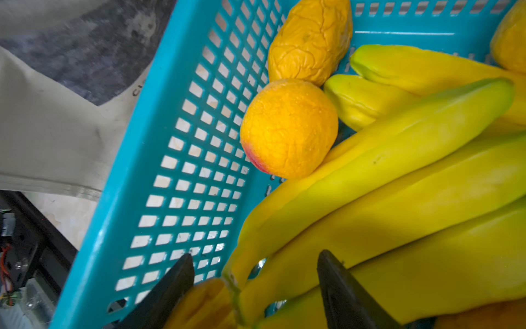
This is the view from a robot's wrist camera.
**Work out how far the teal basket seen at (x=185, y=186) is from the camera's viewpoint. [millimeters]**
approx. 117 millimeters

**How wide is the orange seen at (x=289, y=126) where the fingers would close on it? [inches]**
approx. 2.2 inches

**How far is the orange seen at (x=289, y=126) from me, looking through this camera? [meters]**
approx. 0.105 meters

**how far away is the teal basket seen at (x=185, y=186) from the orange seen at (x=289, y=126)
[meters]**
approx. 0.073 meters

